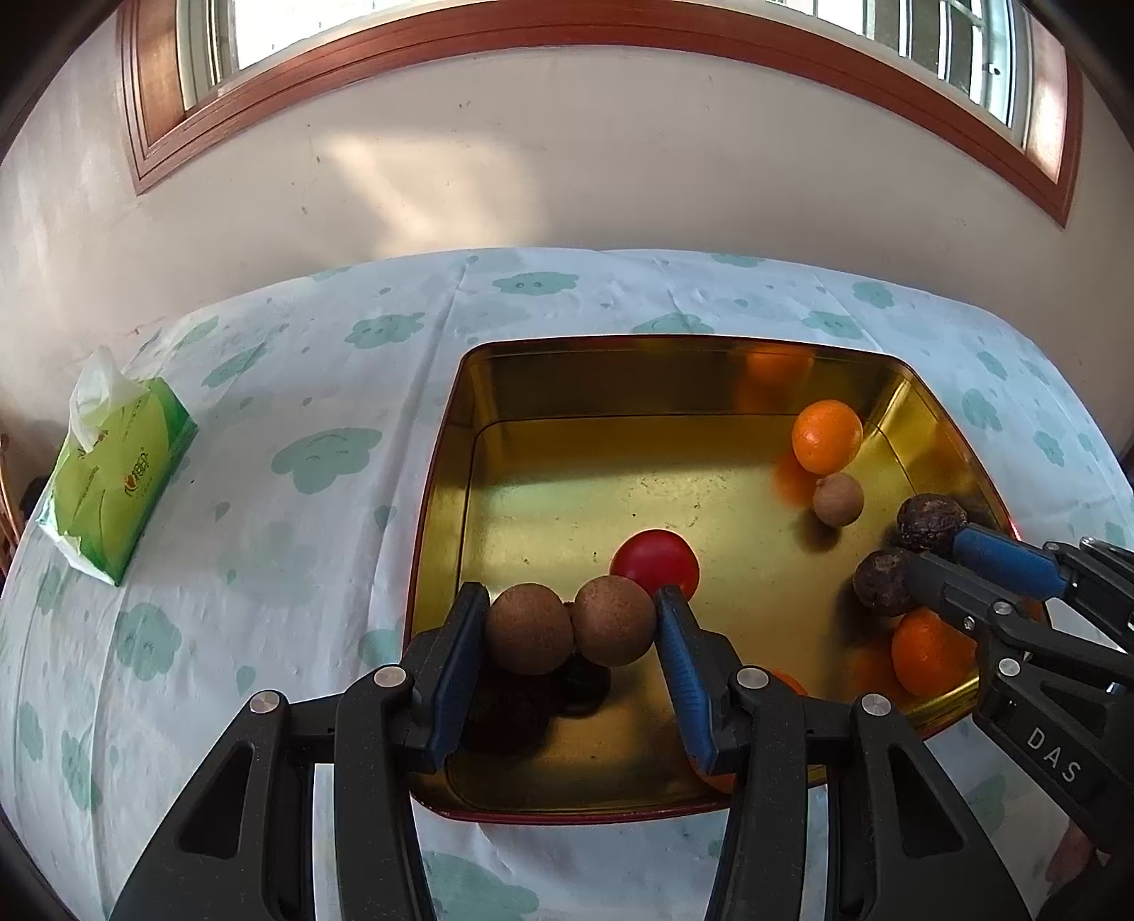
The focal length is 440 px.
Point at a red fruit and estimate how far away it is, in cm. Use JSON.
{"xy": [655, 557], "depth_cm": 14.1}
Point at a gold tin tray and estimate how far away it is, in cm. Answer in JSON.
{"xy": [568, 445], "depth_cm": 20.9}
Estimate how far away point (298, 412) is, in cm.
23.5
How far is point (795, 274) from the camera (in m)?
0.352
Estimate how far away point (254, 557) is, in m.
0.170
